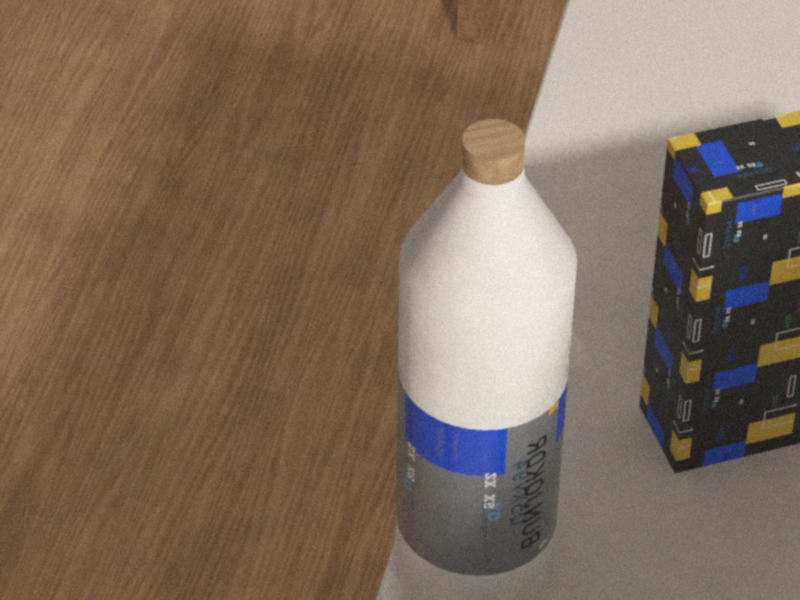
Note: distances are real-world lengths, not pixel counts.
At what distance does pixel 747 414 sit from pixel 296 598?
1.200 meters

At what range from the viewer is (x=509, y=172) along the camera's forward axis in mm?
1283

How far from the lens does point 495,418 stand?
4.458 ft

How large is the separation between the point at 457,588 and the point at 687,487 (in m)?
0.168

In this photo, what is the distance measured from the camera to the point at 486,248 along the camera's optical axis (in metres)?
1.299

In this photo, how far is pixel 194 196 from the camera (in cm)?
309.0

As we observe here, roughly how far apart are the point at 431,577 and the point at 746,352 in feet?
0.708

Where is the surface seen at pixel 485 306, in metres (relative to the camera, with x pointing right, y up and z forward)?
(0.041, -0.003, 1.308)

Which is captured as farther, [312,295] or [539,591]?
[312,295]

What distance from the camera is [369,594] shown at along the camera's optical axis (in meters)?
2.678

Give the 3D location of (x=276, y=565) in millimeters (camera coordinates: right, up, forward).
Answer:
(-123, -265, 2703)

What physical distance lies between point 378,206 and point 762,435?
1.558m

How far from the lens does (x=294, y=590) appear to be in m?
2.680

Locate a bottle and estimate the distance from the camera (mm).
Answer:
(482, 380), 1339 mm

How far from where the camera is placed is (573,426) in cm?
157.7

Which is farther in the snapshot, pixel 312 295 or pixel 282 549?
pixel 312 295

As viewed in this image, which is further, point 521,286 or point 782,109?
point 782,109

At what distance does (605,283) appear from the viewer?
166.3 cm
